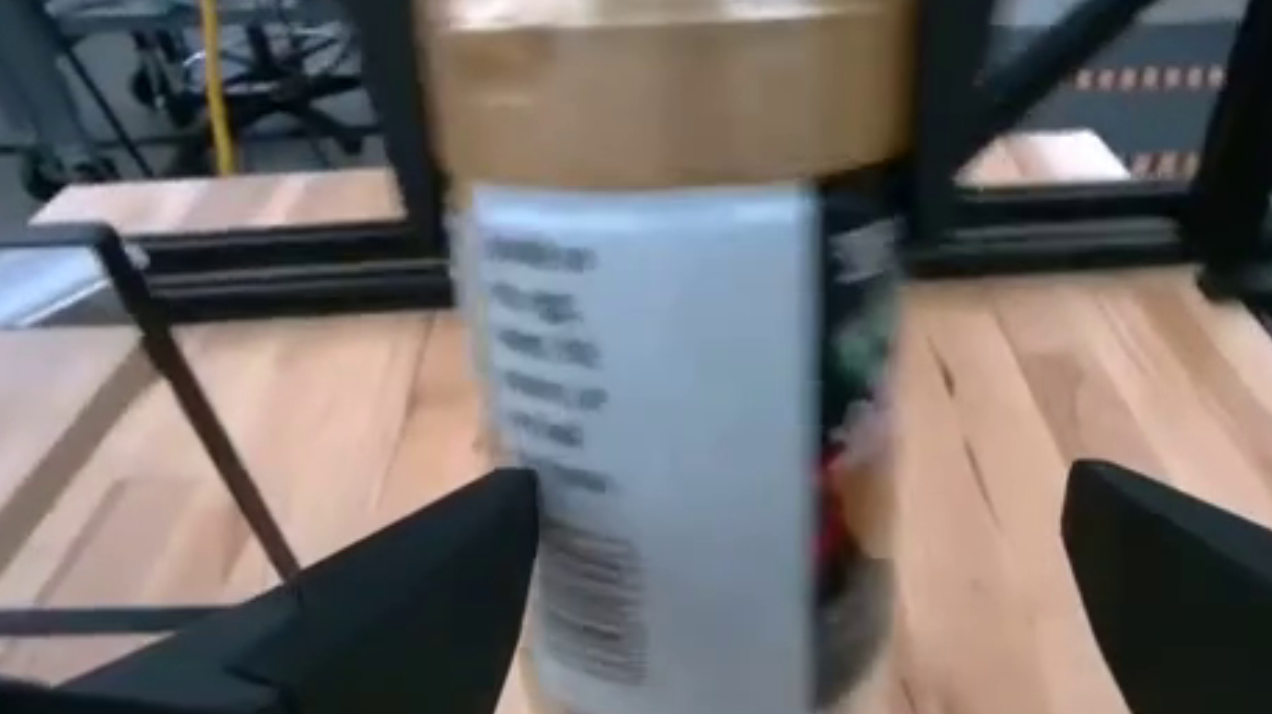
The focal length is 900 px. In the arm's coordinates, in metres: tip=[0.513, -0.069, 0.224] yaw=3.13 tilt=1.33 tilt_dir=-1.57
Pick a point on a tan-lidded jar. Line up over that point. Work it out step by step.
Tan-lidded jar: pixel (676, 376)
Spot straight below the gripper: (806, 513)
Offset right in the image ≈ -0.014 m
Offset up in the image ≈ -0.002 m
Image right, in the arm's axes = (cos(yaw), sin(yaw)) = (cos(3.13), sin(3.13)) = (-1.000, 0.012)
Image up, in the arm's axes = (-sin(yaw), cos(yaw)) = (-0.012, -1.000)
Move = offset right × image right + offset up × image up = -0.014 × (-1.000, 0.012) + (-0.002) × (-0.012, -1.000) = (0.014, 0.002) m
Goal = tip + move = (0.513, -0.069) + (0.014, 0.002) = (0.527, -0.067) m
Distance to move = √(0.014² + 0.002²) = 0.014 m
Lined up before the move (within 0.02 m)? 0.014 < 0.02, so yes
